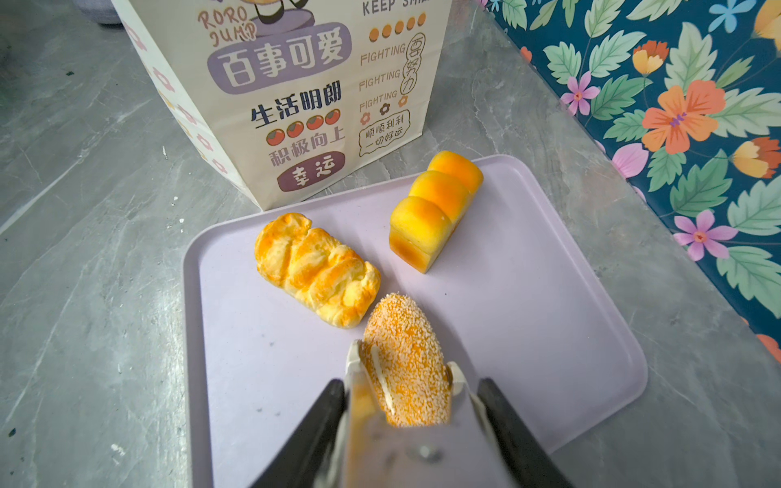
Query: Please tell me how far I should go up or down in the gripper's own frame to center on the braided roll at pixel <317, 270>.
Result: It's 0.036 m down in the gripper's frame.
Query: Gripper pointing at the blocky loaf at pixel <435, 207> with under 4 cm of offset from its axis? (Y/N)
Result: Y
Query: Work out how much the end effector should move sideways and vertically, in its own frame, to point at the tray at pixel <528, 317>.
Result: Move 0.125 m to the right and 0.103 m down.
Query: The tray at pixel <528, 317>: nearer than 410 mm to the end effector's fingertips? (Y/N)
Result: Y
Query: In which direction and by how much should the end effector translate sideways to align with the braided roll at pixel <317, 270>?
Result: Looks like 0.073 m to the left.
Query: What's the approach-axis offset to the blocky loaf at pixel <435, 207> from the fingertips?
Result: 0.157 m from the fingertips.
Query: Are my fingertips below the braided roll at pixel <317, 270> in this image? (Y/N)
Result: Y.
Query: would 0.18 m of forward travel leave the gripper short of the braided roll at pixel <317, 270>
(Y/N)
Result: N
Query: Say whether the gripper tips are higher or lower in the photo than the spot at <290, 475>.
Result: In the photo, the gripper tips appear higher than the spot at <290, 475>.
